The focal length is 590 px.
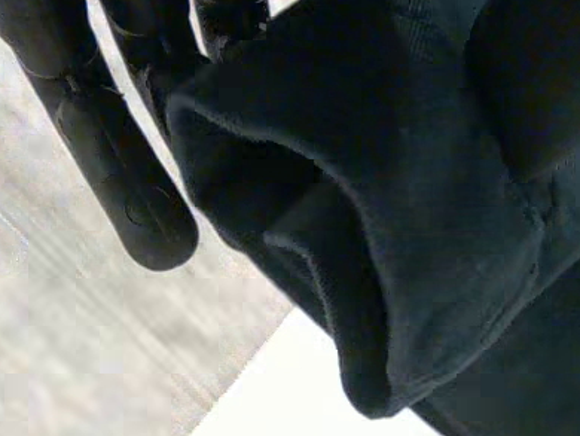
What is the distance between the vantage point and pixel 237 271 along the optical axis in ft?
2.568

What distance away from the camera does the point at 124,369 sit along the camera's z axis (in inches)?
27.29

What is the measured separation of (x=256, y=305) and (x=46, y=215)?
11.17 inches

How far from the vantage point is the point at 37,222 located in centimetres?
67.6

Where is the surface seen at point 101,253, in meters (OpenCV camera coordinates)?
(-0.224, 0.043, 0.704)

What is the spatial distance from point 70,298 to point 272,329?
26.4 centimetres

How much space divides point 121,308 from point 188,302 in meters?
0.084

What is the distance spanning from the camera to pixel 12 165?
26.53 inches

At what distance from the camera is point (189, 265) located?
0.753 meters

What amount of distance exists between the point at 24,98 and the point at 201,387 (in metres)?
0.403

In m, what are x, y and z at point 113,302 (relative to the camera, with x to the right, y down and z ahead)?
(-0.210, 0.102, 0.701)

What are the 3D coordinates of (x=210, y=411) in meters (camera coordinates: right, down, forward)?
(-0.101, 0.247, 0.734)

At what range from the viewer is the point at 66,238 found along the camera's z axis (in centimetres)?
68.8

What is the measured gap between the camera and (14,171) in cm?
67.4

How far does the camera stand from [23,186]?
2.218 feet

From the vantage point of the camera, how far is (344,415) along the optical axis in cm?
50.7
